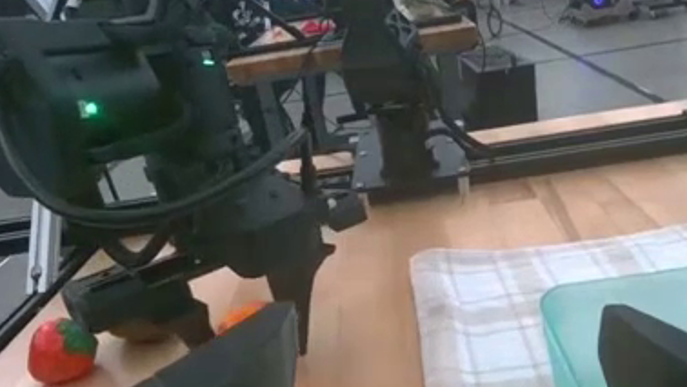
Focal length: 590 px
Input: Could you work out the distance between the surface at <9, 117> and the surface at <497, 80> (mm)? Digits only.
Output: 2212
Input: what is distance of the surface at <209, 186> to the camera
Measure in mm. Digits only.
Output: 322
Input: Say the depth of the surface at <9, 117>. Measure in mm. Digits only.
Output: 273
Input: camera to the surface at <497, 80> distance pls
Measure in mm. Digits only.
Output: 2311
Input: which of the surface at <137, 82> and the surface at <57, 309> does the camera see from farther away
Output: surface at <57, 309>
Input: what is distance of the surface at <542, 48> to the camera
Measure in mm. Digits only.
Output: 4964
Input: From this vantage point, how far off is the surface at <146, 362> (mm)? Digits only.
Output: 432
